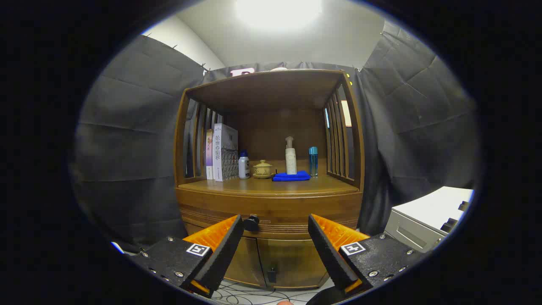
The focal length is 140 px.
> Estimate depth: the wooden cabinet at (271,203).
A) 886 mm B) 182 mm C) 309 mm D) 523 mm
C)
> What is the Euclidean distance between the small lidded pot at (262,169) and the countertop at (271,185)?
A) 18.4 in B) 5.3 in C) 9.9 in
B)
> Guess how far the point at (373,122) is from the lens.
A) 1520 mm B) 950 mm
B)
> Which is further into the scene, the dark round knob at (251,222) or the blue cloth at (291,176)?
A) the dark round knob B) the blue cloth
B)
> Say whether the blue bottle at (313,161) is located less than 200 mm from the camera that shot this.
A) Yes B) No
B)
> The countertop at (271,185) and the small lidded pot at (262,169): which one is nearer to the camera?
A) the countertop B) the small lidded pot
A)
